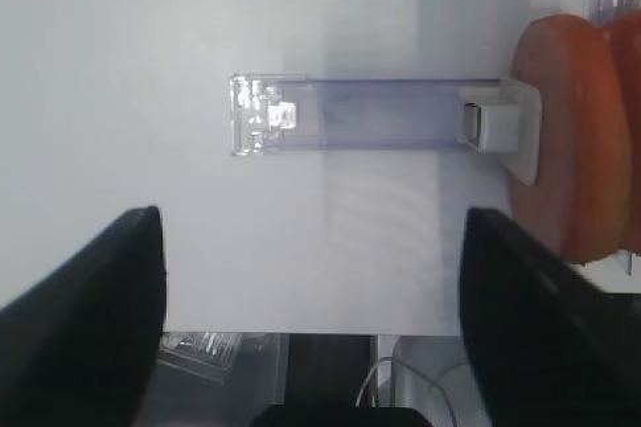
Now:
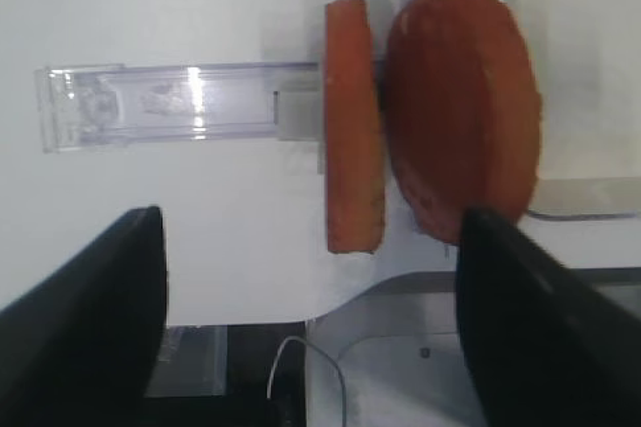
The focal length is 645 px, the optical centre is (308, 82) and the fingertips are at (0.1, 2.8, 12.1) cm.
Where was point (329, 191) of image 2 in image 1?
[575, 197]
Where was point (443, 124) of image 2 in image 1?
out of view
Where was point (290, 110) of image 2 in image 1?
[491, 123]
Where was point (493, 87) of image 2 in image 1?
out of view
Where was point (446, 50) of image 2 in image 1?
out of view
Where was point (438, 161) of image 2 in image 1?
out of view
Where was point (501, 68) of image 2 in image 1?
out of view
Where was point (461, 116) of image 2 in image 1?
out of view
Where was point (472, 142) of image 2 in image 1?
out of view
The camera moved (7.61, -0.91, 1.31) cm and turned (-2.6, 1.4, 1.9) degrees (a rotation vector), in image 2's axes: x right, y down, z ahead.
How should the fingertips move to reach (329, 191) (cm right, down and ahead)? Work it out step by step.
In image 1: (575, 197)
Lens distortion: small
Without the rotation = (575, 197) rotated by (2.6, -1.4, -1.9) degrees = (558, 158)
Disparity in x = 558 - 329 = 229 px
Pixels from centre = 558 - 308 = 250 px
Depth = (focal length * move right - pixels from centre * move ahead) / disparity = (645 * 7.61 - 250 * 1.31) / 229 = (4908.45 - 327.5) / 229 = 4580.95 / 229 = 20.0 cm
Right of the camera = (x - centre x) * depth / focal length = (329 - 308) * 20.0 / 645 = 0.7 cm
Down from the camera = (y - centre y) * depth / focal length = (191 - 82) * 20.0 / 645 = 3.4 cm
Offset = (right, down, depth) - fingertips = (0.7, 3.4, 20.0) - (0.1, 2.8, 12.1) = (0.6, 0.6, 7.9) cm
Between the fingers? no
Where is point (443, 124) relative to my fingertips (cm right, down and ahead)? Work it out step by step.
In image 1: out of view, so can't triangulate
Depth ≈ 23.2 cm
Right of the camera = (x - centre x) * depth / focal length = (443 - 308) * 23.2 / 645 = 4.9 cm
Down from the camera = (y - centre y) * depth / focal length = (124 - 82) * 23.2 / 645 = 1.5 cm
Offset = (right, down, depth) - fingertips = (4.9, 1.5, 23.2) - (0.1, 2.8, 12.1) = (4.8, -1.3, 11.1) cm
Between the fingers? no
